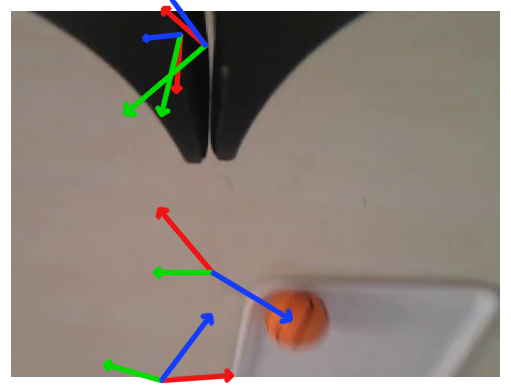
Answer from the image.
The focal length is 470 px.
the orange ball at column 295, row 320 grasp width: 61 millimeters.
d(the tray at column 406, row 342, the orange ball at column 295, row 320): 214 millimeters.
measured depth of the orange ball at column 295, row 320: 432 millimeters.
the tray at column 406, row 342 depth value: 569 millimeters.
